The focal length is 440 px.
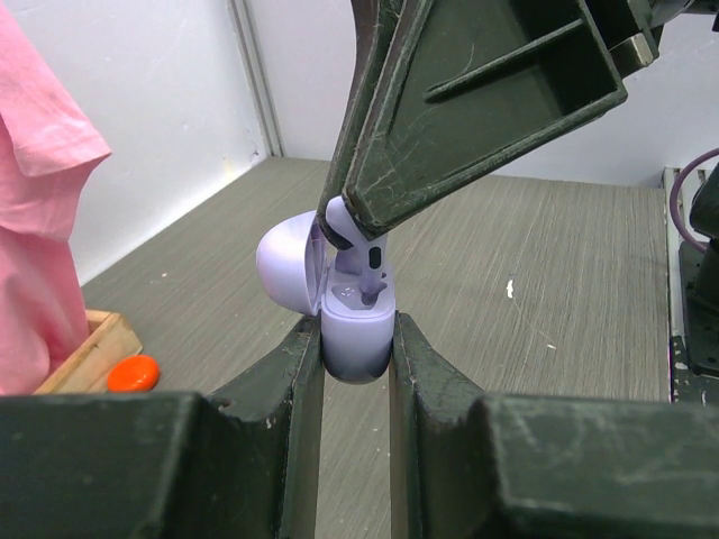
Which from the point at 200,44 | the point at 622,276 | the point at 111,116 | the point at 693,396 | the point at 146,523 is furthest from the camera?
the point at 200,44

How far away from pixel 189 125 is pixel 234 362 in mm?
499

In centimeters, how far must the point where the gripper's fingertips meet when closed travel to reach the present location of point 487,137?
7.2

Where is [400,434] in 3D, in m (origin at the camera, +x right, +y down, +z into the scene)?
(0.009, 0.035, 0.095)

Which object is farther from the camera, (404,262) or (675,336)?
(404,262)

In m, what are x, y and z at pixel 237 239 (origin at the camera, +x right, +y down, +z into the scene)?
(-0.183, -0.047, 0.662)

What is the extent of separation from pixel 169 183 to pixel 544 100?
743 mm

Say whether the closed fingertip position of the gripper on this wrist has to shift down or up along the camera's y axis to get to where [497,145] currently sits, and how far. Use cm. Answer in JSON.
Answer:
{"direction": "up", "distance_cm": 4.9}

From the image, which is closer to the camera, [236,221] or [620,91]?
[620,91]

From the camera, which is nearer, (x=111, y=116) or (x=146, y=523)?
(x=146, y=523)

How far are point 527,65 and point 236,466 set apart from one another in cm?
11.7

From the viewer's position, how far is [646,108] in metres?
0.617

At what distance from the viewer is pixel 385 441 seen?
0.361 m

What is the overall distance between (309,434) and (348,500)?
25.7 centimetres

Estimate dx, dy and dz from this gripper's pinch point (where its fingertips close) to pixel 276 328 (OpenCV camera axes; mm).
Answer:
(-90, 47, 340)

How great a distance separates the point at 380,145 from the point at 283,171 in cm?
78.0

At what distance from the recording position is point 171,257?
0.646m

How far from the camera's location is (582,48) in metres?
0.115

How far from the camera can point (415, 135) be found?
0.341 ft

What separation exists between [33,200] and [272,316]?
0.255m

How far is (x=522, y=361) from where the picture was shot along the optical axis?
40.8cm

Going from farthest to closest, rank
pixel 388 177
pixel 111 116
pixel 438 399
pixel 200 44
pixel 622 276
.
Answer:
1. pixel 200 44
2. pixel 111 116
3. pixel 622 276
4. pixel 388 177
5. pixel 438 399

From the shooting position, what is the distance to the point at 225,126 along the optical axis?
84.0 centimetres

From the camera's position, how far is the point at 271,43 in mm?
815

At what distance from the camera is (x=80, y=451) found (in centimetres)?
3.2

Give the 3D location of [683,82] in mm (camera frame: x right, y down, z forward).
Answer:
(430, -250, 578)

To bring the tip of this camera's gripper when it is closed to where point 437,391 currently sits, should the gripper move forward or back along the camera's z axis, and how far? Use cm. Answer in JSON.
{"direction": "back", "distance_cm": 6.8}
